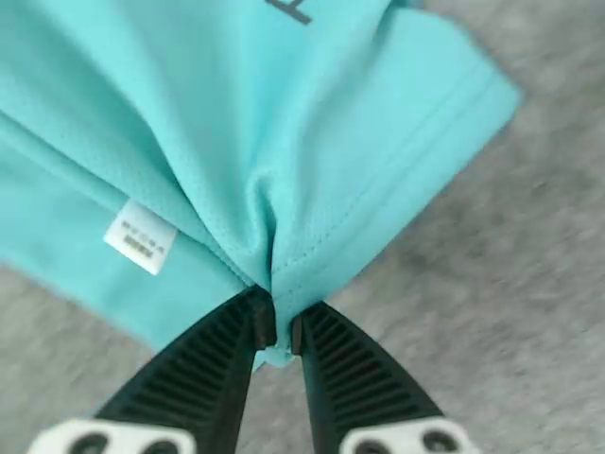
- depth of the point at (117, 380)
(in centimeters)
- around 18.2 cm
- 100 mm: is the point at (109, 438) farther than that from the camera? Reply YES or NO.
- NO
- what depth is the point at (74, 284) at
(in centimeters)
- around 15.2 cm
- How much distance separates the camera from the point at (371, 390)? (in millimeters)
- around 89 mm
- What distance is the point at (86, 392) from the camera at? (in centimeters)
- around 18.3 cm
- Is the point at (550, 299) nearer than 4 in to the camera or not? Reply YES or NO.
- NO
